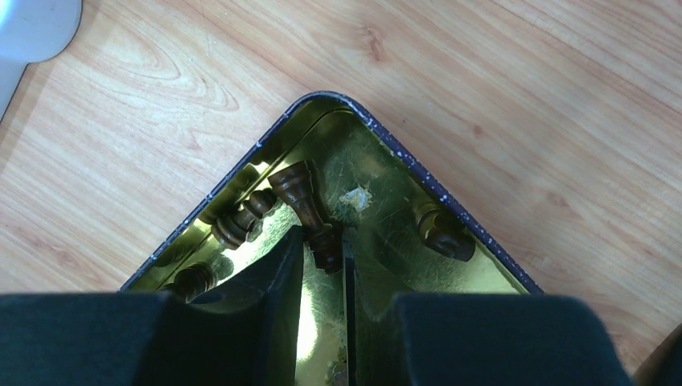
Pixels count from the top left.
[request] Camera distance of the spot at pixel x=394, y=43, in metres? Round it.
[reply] Roughly 0.15 metres from the viewpoint.
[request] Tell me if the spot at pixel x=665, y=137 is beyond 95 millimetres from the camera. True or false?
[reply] true
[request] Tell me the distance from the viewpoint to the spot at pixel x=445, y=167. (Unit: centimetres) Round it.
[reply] 15 centimetres or so.
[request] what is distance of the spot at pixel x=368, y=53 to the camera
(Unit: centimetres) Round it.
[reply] I'd say 15 centimetres.
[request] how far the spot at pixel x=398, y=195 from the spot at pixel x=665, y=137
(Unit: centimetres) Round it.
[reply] About 11 centimetres, straight-line.
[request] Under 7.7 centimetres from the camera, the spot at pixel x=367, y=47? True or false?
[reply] false
